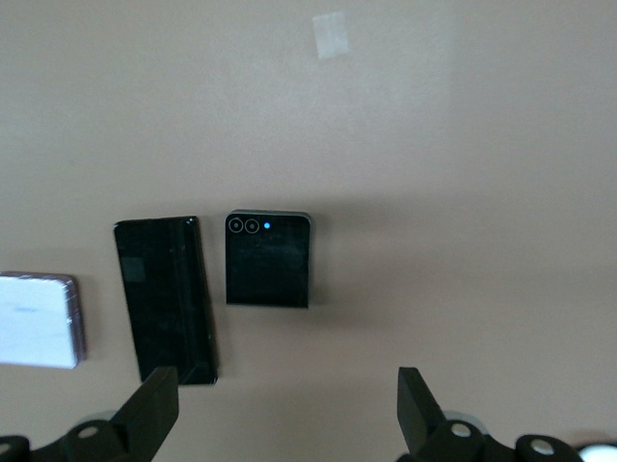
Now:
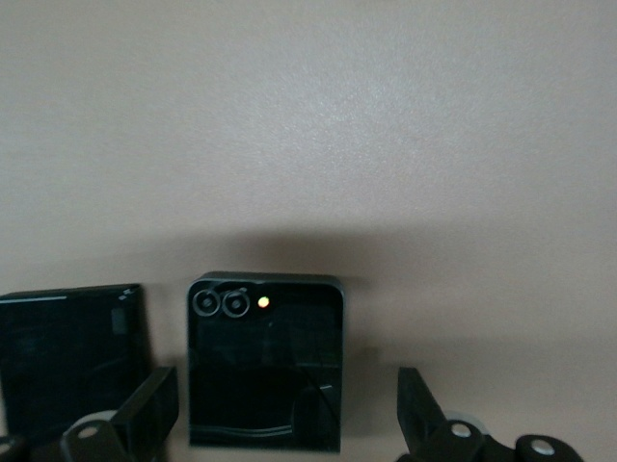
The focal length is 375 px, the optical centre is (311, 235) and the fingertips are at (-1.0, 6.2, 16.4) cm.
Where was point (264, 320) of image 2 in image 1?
[267, 235]
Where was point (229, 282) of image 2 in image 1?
[248, 214]
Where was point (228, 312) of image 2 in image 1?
[247, 230]
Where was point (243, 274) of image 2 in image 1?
[256, 211]
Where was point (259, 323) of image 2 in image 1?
[264, 237]
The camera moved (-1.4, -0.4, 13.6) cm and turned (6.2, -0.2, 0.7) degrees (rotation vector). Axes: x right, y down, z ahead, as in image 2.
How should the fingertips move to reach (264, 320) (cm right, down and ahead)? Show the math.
Same point in image 1: (267, 235)
Lens distortion: small
Without the rotation = (267, 235) rotated by (-6.2, 0.2, -0.7) degrees = (268, 276)
Parallax in y = 276 - 320 = -44 px
Pixels from centre = 276 - 235 = 41 px
Depth = (focal length * move down - pixels from centre * move ahead) / parallax = (375 * (-0.4) - 41 * 13.6) / (-44) = (-150 - 557.6) / (-44) = -707.6 / (-44) = 16.1 cm
Right of the camera = (x - centre x) * depth / focal length = (264 - 311) * 16.1 / 375 = -2.0 cm
Down from the camera = (y - centre y) * depth / focal length = (320 - 235) * 16.1 / 375 = 3.6 cm
From the fingertips = (right, down, depth) - fingertips = (-2.0, 3.6, 16.1) - (-1.0, 6.2, 16.4) = (-1.0, -2.6, -0.3) cm
Between the fingers? no
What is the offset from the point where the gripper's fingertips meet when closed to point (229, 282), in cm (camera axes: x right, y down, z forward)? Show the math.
Same point in image 1: (248, 214)
Lens distortion: small
Without the rotation = (248, 214) rotated by (-6.2, 0.2, -0.7) degrees = (249, 255)
Parallax in y = 255 - 282 = -27 px
Pixels from centre = 255 - 235 = 20 px
Depth = (focal length * move down - pixels from centre * move ahead) / parallax = (375 * (-0.4) - 20 * 13.6) / (-27) = (-150 - 272) / (-27) = -422 / (-27) = 15.6 cm
Right of the camera = (x - centre x) * depth / focal length = (229 - 311) * 15.6 / 375 = -3.4 cm
Down from the camera = (y - centre y) * depth / focal length = (282 - 235) * 15.6 / 375 = 2.0 cm
From the fingertips = (right, down, depth) - fingertips = (-3.4, 2.0, 15.6) - (-1.0, 6.2, 16.4) = (-2.4, -4.2, -0.8) cm
Between the fingers? no
